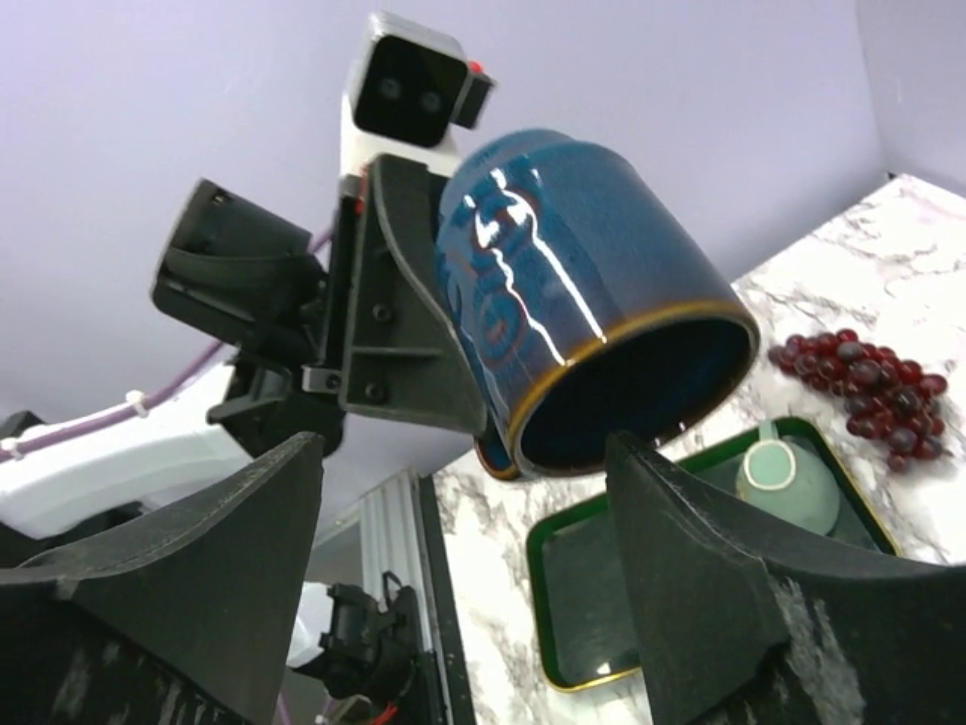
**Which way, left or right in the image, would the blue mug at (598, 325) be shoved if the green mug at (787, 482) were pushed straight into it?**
Left.

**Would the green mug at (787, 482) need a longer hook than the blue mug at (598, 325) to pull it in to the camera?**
Yes.

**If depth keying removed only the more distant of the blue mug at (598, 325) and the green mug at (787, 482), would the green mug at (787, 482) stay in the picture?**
No.

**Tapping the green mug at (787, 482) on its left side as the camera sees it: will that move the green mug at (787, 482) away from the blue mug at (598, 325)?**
Yes.

